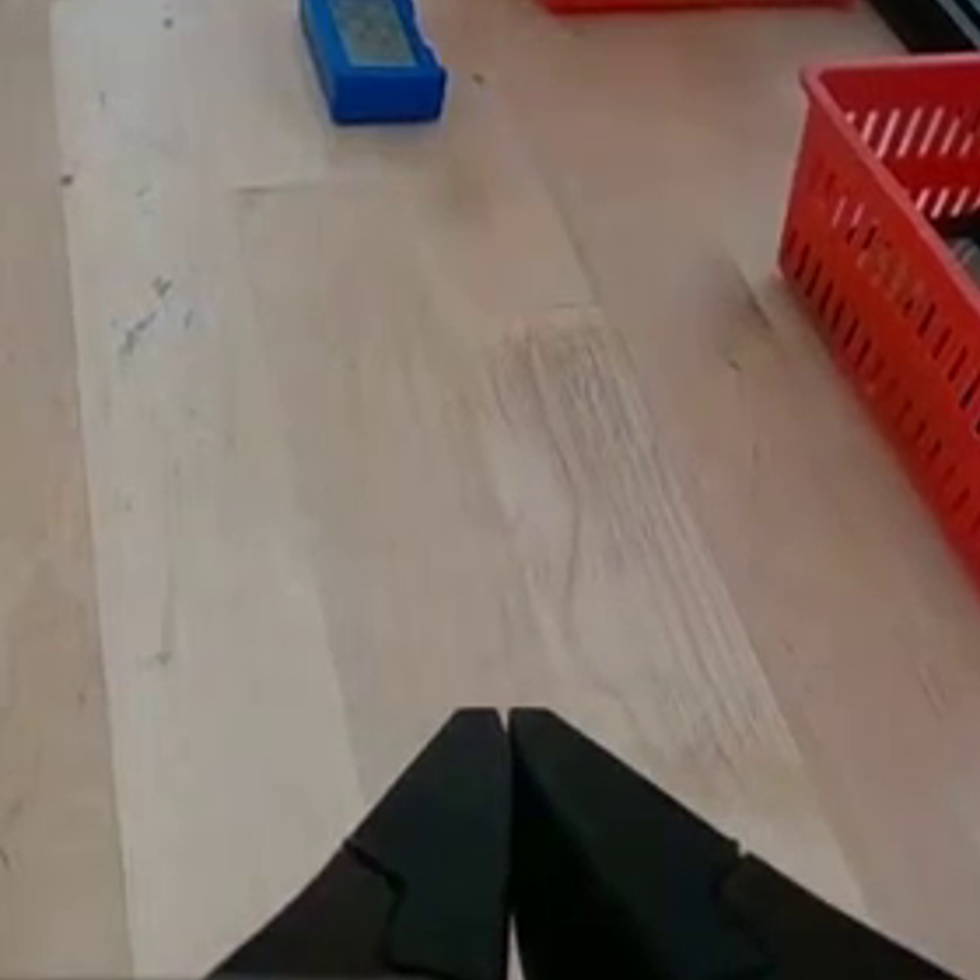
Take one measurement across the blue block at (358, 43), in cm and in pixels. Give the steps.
Actual span ≈ 3.6 cm
Edge pixels: (310, 46), (422, 41)
Apparent span = √((422 − 310)² + (46 − 41)²) = 112 px
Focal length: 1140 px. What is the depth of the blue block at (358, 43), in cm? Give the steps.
Depth = focal length × actual span ÷ apparent span = 1140 × 3.6 ÷ 112 = 36.6 cm
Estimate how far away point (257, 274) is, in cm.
30.7
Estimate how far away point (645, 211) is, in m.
0.34
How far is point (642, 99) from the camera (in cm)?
37.5
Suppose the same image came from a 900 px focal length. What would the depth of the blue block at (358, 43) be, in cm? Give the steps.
Depth = focal length × actual span ÷ apparent span = 900 × 3.6 ÷ 112 = 28.9 cm
